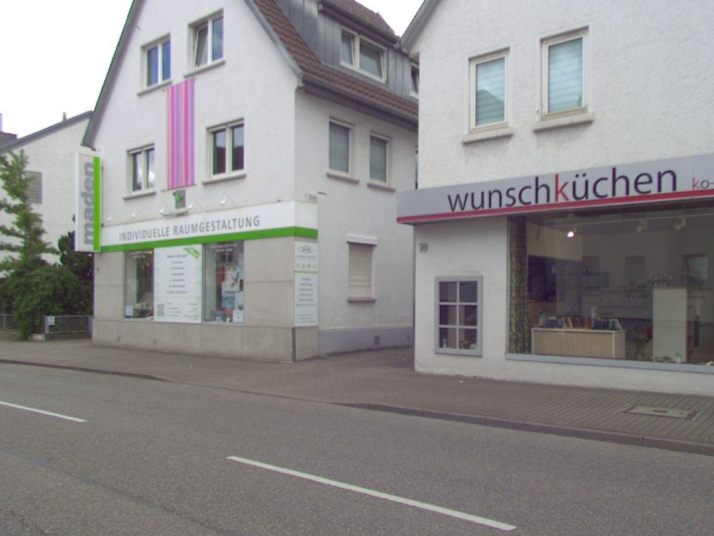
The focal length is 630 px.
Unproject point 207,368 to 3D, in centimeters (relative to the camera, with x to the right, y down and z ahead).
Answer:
(-343, 225, 1432)

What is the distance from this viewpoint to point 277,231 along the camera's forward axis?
15.4m

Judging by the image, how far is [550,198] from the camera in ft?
34.4

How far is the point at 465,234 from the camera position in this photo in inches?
475

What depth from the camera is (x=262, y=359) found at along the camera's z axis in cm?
1557

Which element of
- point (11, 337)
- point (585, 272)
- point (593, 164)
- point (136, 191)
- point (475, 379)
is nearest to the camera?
point (593, 164)

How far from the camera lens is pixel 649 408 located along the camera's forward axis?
8.42 m

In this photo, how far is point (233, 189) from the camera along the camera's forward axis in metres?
16.7

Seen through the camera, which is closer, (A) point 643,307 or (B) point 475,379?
(B) point 475,379

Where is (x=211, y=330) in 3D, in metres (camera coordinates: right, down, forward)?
(-3.90, 1.64, 16.89)

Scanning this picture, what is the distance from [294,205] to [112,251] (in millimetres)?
8433

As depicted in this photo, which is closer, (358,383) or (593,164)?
(593,164)

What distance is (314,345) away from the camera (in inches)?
607

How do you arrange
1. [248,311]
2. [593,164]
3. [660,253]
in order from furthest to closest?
[248,311] → [660,253] → [593,164]

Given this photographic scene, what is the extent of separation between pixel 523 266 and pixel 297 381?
4.83 meters

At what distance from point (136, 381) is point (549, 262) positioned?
9.64 m

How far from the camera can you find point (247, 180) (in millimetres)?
16317

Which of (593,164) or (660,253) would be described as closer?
(593,164)

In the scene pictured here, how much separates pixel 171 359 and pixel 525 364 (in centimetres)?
942

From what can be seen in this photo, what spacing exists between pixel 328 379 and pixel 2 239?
30200mm

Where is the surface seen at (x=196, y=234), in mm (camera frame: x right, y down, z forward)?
(-4458, -911, 17546)

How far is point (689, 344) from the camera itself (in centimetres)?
1182

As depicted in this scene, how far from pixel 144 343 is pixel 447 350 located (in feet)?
35.2
